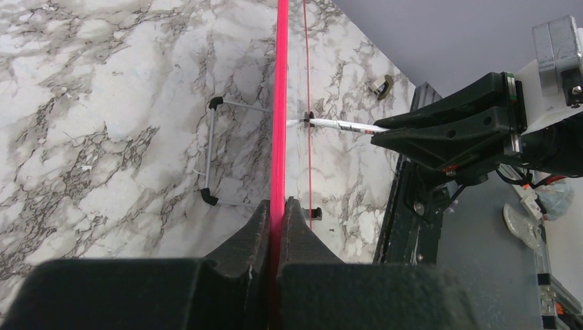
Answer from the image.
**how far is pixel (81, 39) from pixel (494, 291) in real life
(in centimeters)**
86.3 cm

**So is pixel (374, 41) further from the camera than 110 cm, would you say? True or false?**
false

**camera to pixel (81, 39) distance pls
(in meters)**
0.362 m

